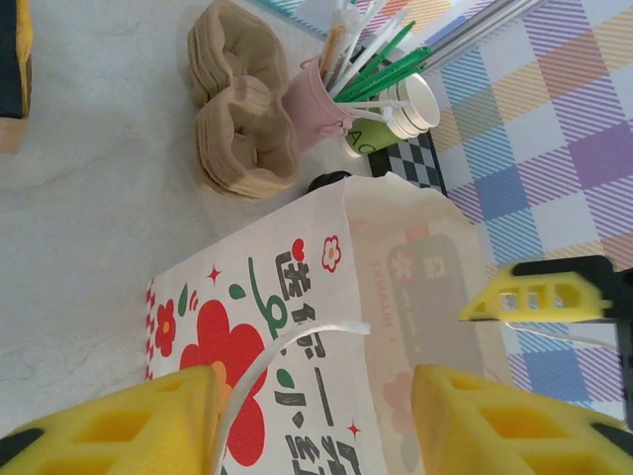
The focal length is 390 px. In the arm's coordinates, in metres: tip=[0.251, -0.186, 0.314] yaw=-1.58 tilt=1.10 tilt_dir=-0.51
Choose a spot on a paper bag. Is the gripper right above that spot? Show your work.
Paper bag: at (379, 251)
Where the gripper would land: (39, 411)
Offset right in the picture: about 0.154 m
Offset up in the picture: about 0.109 m
Picture right, in the arm's axes = (cos(yaw), sin(yaw)) = (cos(-1.58), sin(-1.58)) = (-0.009, -1.000)
Picture up, in the arm's axes = (-sin(yaw), cos(yaw)) = (1.000, -0.009)
Move = offset right * picture right + offset up * picture up = 0.154 * (-0.009, -1.000) + 0.109 * (1.000, -0.009) = (0.108, -0.155) m
New position = tip + move = (0.251, -0.186) + (0.108, -0.155) = (0.359, -0.341) m
Distance to move = sqrt(0.108^2 + (-0.155)^2) = 0.189 m
Lined up (within 0.02 m)? 0.189 >= 0.02, so no
